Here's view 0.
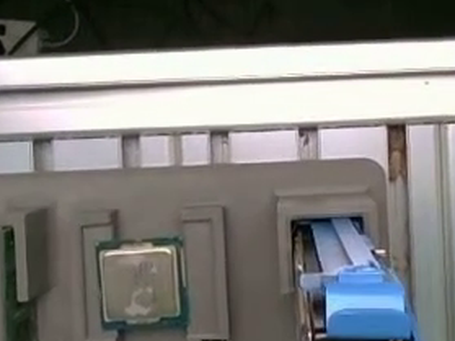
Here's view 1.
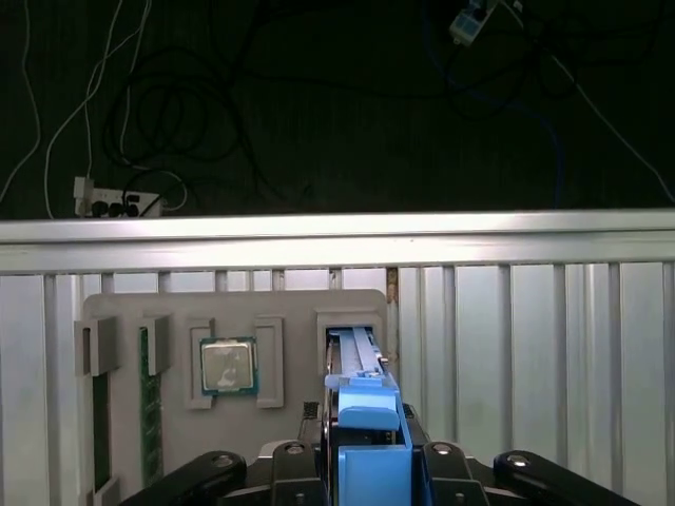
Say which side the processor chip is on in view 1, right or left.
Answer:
left
